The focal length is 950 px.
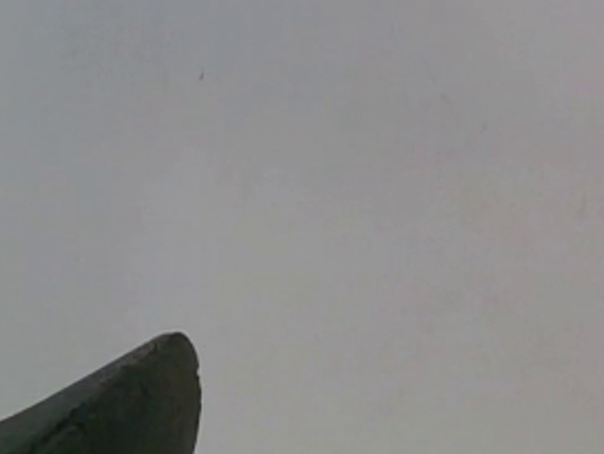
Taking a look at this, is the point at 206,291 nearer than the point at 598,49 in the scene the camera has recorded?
Yes

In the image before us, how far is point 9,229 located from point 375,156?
130 millimetres

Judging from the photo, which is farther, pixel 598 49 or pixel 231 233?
pixel 598 49

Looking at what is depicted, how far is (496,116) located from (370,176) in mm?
56

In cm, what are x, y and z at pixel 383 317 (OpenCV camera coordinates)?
(3.1, 3.3, 35.0)

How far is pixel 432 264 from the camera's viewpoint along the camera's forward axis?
0.355 m

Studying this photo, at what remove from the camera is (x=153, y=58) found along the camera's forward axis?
1.201 feet

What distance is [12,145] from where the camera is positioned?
35.7 cm

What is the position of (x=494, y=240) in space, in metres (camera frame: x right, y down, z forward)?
(0.074, 0.005, 0.358)

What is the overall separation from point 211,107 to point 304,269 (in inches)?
2.71

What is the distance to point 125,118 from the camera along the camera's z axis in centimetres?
36.1

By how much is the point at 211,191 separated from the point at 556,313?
136mm

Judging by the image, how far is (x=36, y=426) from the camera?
0.110 metres

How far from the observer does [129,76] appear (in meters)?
0.364

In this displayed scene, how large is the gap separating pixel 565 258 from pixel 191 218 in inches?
5.53

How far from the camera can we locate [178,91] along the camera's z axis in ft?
1.193

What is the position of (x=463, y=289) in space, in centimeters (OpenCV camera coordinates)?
(6.1, 2.3, 35.4)

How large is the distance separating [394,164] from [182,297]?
0.092m

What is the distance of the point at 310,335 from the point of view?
347mm

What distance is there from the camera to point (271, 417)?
34.1 centimetres
